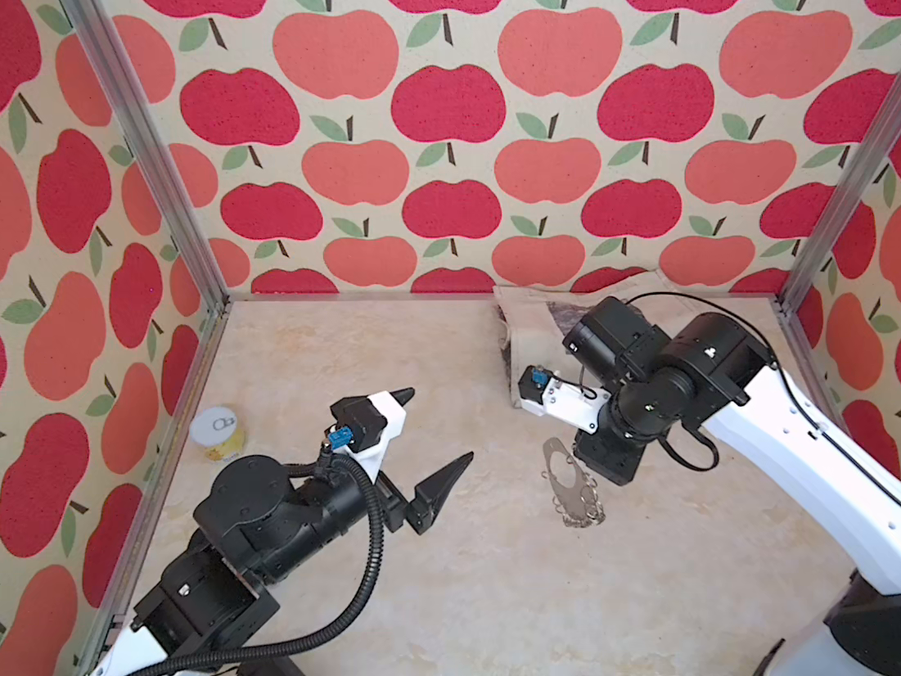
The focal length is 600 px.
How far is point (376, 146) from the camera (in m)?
1.031
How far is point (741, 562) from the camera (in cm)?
88.4
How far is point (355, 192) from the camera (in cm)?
110.4
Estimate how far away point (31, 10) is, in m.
0.766
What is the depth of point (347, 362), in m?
1.144
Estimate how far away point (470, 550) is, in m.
0.899
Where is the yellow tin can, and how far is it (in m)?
(215, 430), 0.972 m
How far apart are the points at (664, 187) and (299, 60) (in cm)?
65.9
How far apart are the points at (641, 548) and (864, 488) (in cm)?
51.4
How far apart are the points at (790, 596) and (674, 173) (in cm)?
70.9
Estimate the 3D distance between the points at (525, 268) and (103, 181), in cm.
75.1
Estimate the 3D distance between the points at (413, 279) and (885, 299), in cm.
85.2
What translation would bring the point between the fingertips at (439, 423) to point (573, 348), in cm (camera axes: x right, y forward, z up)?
12.8, -3.4, 7.5
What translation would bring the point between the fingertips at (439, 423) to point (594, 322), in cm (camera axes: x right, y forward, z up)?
14.3, -6.1, 9.8
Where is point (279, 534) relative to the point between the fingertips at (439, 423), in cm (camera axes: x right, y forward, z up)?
-11.8, -13.6, -7.0
